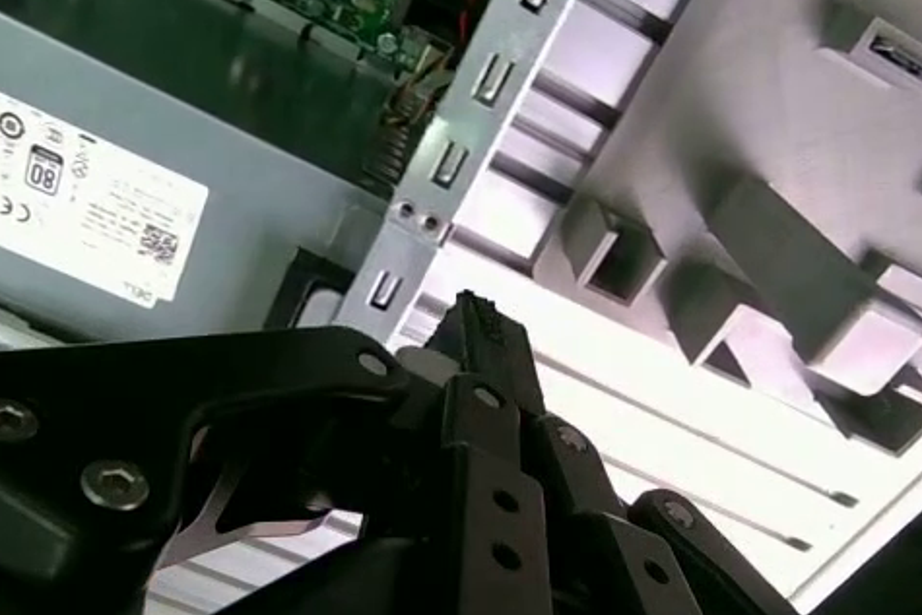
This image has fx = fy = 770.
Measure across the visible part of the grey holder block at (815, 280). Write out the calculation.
Physical size: about 3.1 cm
Edges: (780, 321), (841, 251)
Apparent size = sqrt((841 - 780)^2 + (321 - 251)^2) = 93 px
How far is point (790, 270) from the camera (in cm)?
27.9
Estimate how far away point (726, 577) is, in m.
0.111
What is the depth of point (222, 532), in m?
0.106
